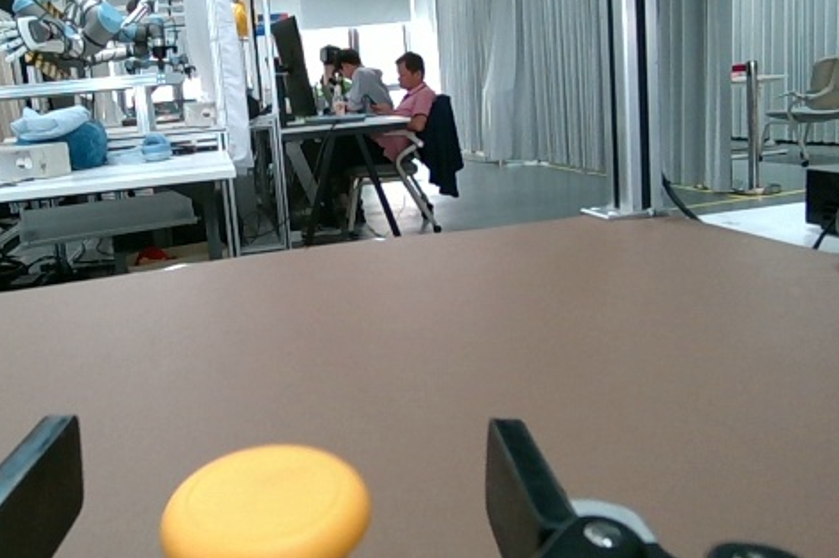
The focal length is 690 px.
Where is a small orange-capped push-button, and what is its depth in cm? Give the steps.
Position in the image: (263, 518)
Edge pixels: (162, 543), (369, 499)
Apparent span = √((369 − 162)² + (543 − 499)²) = 212 px
Actual span ≈ 3.6 cm
Distance from the camera = focal length × actual span / apparent span = 690 × 3.6 / 212 = 11.7 cm
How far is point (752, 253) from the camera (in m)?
0.525
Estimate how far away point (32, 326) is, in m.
0.492
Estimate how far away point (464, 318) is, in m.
0.437
